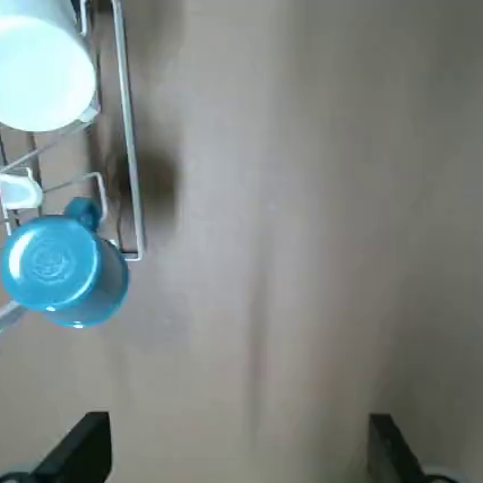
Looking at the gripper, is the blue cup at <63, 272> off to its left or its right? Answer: I'm going with left.
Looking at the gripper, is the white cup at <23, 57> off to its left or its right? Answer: I'm going with left.
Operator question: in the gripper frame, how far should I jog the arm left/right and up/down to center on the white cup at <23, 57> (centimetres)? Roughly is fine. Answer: Move the gripper 12 cm left and 15 cm up.
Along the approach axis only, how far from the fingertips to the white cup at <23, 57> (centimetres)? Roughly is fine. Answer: 8 cm more.
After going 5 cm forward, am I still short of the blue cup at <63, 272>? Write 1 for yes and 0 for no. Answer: 1
